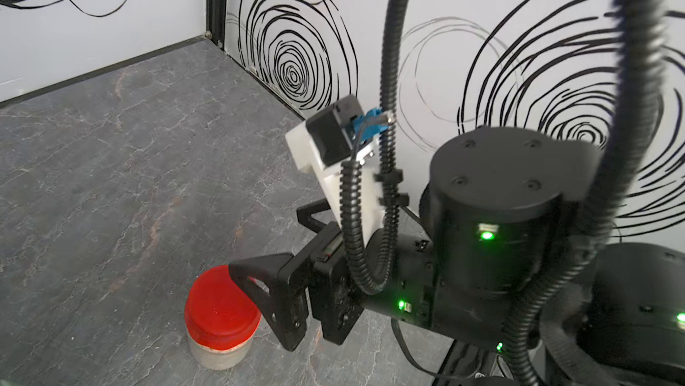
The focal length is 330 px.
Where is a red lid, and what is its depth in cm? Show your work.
Pixel: (222, 314)
Edges: (195, 281), (239, 343)
Apparent span = √((239 - 195)² + (343 - 281)²) = 76 px
Real span ≈ 6.7 cm
Distance = focal length · real span / apparent span = 330 · 6.7 / 76 = 29.1 cm
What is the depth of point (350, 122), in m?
0.207
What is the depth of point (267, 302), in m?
0.245
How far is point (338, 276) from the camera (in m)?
0.216
